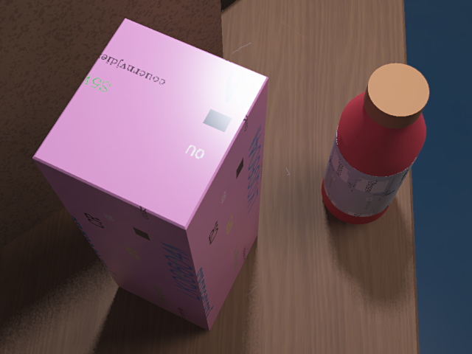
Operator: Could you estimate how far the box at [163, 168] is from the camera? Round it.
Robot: 25cm
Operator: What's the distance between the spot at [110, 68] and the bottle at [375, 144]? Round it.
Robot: 15cm
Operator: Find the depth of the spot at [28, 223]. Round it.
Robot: 44cm
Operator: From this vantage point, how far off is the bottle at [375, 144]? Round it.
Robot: 36cm
